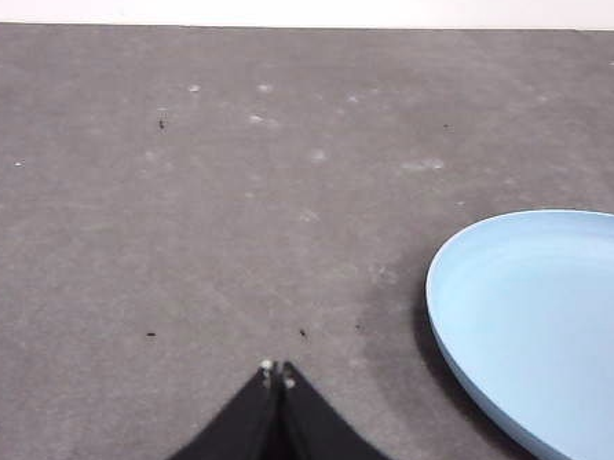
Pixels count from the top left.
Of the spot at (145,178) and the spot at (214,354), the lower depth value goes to the spot at (214,354).
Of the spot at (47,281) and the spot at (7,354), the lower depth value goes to the spot at (7,354).
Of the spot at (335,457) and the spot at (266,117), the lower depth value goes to the spot at (335,457).
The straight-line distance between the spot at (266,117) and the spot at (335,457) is 45cm.
